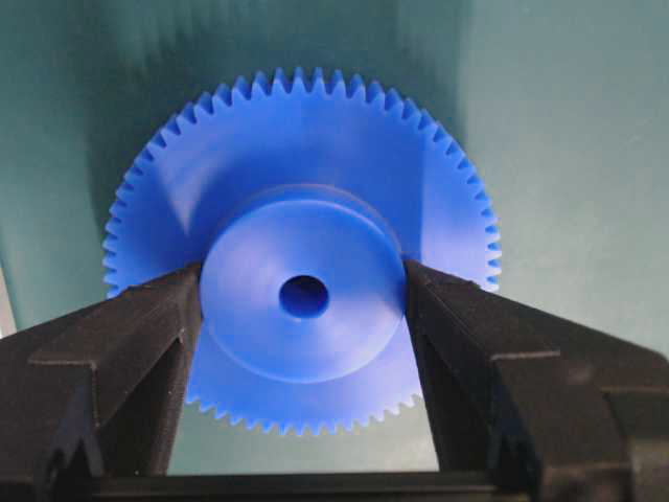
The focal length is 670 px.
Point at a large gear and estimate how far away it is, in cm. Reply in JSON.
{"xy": [300, 183], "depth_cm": 16.2}
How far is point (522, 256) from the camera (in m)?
0.189
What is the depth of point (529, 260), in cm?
18.9
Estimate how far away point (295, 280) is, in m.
0.175
